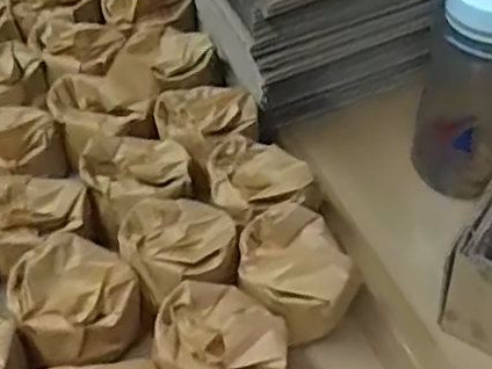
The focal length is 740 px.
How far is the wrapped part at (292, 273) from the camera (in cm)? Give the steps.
Opposite edges: (254, 218), (341, 320)
Physical span ≈ 9.5 cm
Span in the image = √((341 - 254)² + (320 - 218)²) = 134 px
Distance from the camera = focal length × physical span / span in the image = 740 × 9.5 / 134 = 52.5 cm
